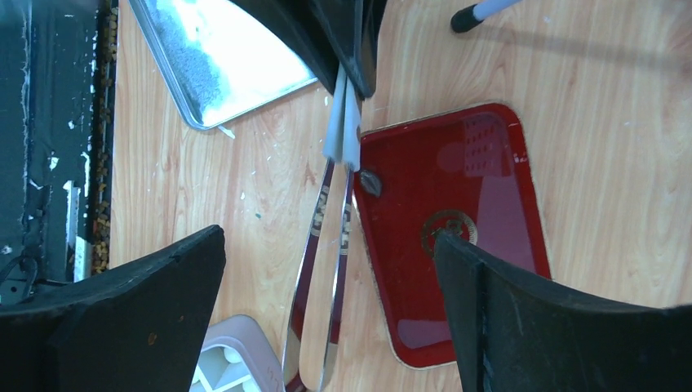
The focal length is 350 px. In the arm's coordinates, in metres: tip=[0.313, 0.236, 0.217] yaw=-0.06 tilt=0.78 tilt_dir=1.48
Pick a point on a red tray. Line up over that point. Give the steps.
Red tray: pixel (448, 159)
Going straight down, the gripper lands at: (334, 192)
Error right in the image ≈ 0.111 m
Error up in the image ≈ 0.032 m
Image right, in the arm's axes = (cos(yaw), sin(yaw)) = (cos(-0.06), sin(-0.06)) = (0.998, -0.060)
Image up, in the arm's axes = (-sin(yaw), cos(yaw)) = (0.060, 0.998)
Move = error right × image right + error up × image up = 0.111 × (0.998, -0.060) + 0.032 × (0.060, 0.998) = (0.113, 0.025) m
New position = tip + move = (0.313, 0.236) + (0.113, 0.025) = (0.426, 0.261) m
Distance to move = √(0.113² + 0.025²) = 0.116 m
Already lined up (within 0.02 m)? 0.116 ≥ 0.02, so no
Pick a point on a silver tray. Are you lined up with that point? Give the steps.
Silver tray: pixel (229, 67)
Going straight down, the gripper lands at: (334, 192)
Error right in the image ≈ -0.100 m
Error up in the image ≈ 0.123 m
Image right, in the arm's axes = (cos(yaw), sin(yaw)) = (cos(-0.06), sin(-0.06)) = (0.998, -0.060)
Image up, in the arm's axes = (-sin(yaw), cos(yaw)) = (0.060, 0.998)
Move = error right × image right + error up × image up = -0.100 × (0.998, -0.060) + 0.123 × (0.060, 0.998) = (-0.092, 0.129) m
New position = tip + move = (0.313, 0.236) + (-0.092, 0.129) = (0.221, 0.365) m
Distance to move = √((-0.092)² + 0.129²) = 0.158 m
Lined up (within 0.02 m)? 0.158 ≥ 0.02, so no
